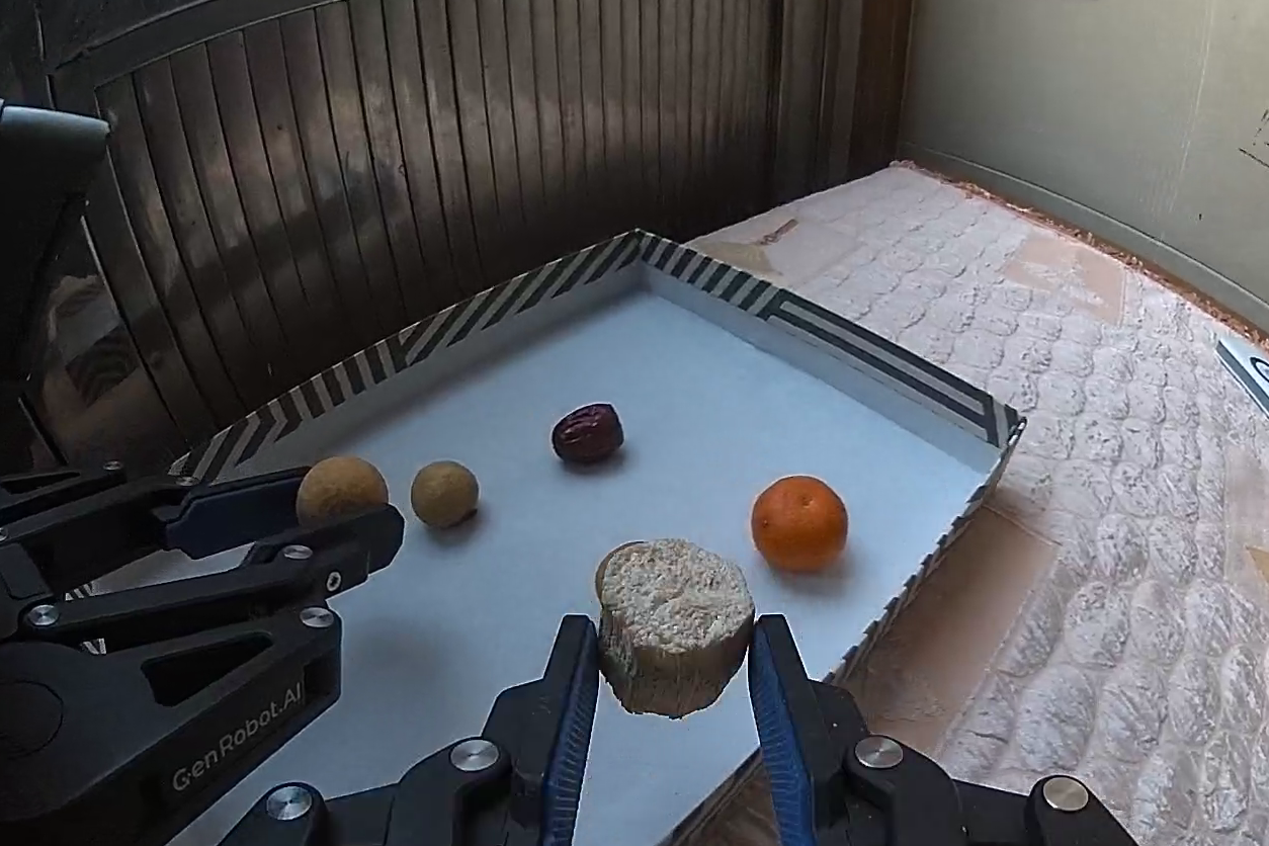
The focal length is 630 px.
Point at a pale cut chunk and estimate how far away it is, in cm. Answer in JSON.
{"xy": [675, 638], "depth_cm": 10.8}
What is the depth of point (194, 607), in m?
0.090
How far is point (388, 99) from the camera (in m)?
0.297
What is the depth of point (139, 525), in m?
0.124
